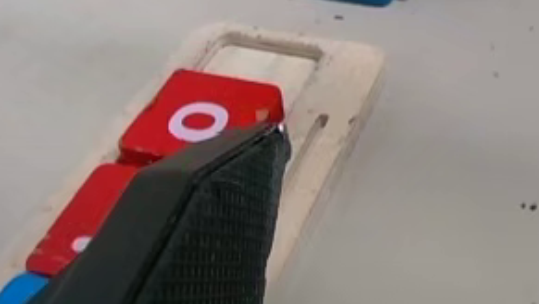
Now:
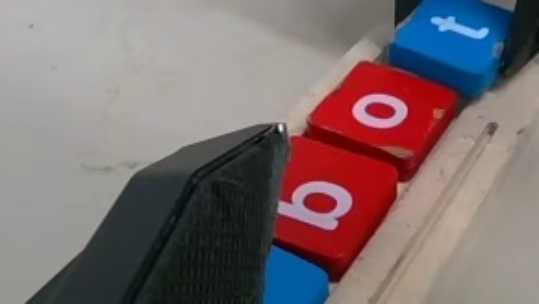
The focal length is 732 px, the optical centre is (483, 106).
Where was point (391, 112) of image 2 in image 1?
[210, 121]
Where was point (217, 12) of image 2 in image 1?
[20, 34]
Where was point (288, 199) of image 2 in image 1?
hidden
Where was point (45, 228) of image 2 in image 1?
out of view
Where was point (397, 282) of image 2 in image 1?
hidden
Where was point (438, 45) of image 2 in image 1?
moved
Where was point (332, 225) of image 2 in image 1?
hidden
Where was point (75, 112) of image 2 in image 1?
out of view
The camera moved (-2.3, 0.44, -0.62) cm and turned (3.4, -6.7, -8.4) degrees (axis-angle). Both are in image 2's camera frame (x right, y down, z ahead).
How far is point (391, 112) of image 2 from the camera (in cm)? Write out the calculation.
In image 1: (210, 121)
Lens distortion: small
Corrected for the turn = (210, 121) rotated by (-3.4, 6.7, 8.4) degrees = (301, 131)
Shift in x = 301 − 391 = -90 px
Pixels from centre = 301 − 483 = -182 px
Depth = (focal length × move right − pixels from centre × move ahead) / shift = (732 × (-2.3) − (-182) × (-0.62)) / (-90) = (-1683.6 − 112.84) / (-90) = -1796.44 / (-90) = 20.0 cm
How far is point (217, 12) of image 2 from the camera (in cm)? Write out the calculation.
In image 1: (20, 34)
Lens distortion: too large to triangulate
Depth ≈ 24.6 cm
